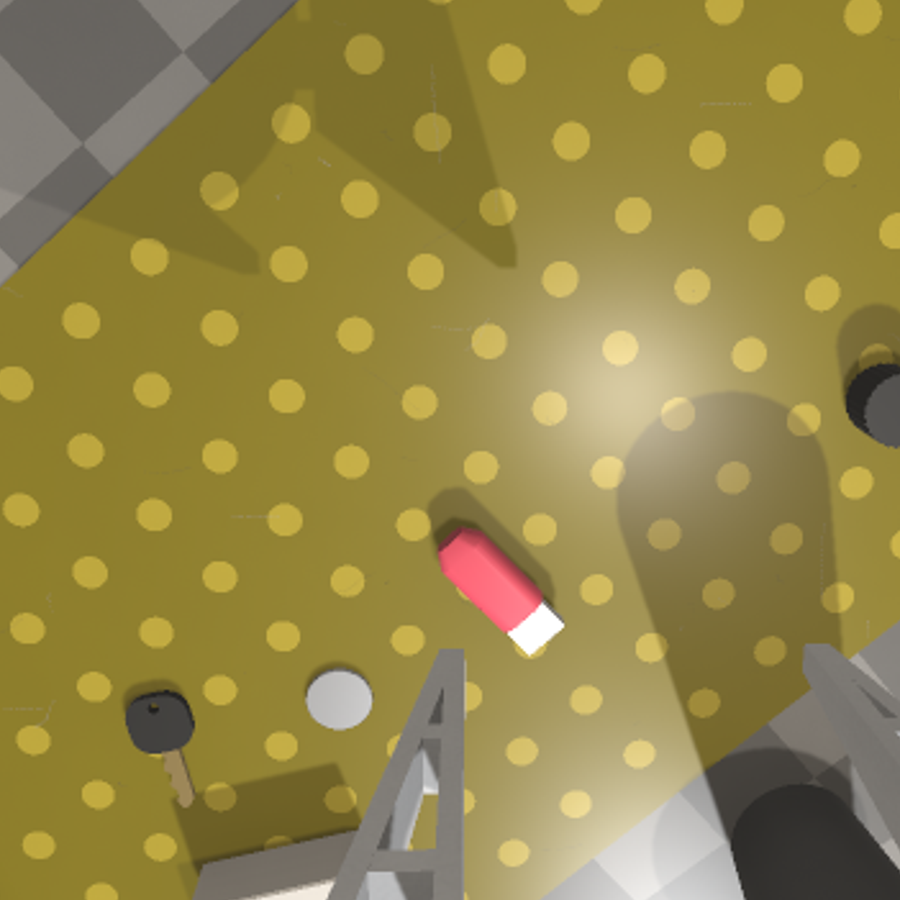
Is the cap seen at [893, 406] located on the left relative to the gripper in this image?
(A) No
(B) Yes
-> (A)
How far in the gripper's pointing direction does the key seen at [165, 734] lie beyond the fingertips?
(A) 13.9 cm
(B) 70.4 cm
(C) 41.0 cm
(D) 23.9 cm
-> (A)
Which is closer to the end-of-arm tool, the coin seen at [339, 698] or the plug?
(A) the coin
(B) the plug
-> (B)
Where does the cup sit laterally compared with the fingertips?
(A) left by 8.5 cm
(B) right by 8.5 cm
-> (B)
Would a 6 cm advance of the TCP along its approach vector fall short of the cup?
(A) No
(B) Yes
-> (B)
Tell me how far the end effector's fingertips are from the point at [462, 208].
(A) 1.7 cm
(B) 7.7 cm
(C) 3.6 cm
(D) 16.5 cm
-> (D)
